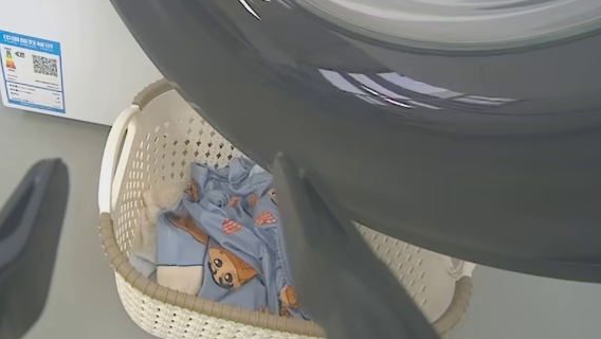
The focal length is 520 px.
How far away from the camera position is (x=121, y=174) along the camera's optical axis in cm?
41.5

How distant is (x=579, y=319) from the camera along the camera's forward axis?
623mm

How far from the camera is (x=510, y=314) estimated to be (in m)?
0.602

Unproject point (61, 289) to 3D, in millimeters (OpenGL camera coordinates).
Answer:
(-213, -111, -461)

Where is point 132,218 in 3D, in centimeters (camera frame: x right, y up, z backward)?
(-14.6, -4.5, -45.4)

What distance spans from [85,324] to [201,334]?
118 millimetres

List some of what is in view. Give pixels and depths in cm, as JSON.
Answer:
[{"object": "basket", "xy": [205, 328], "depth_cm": 39.3}]

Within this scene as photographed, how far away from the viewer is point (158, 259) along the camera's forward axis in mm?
445

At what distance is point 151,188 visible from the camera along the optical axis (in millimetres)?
526

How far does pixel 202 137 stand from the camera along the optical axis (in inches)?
20.53

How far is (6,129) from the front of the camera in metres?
0.530

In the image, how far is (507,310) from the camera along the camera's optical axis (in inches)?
23.70
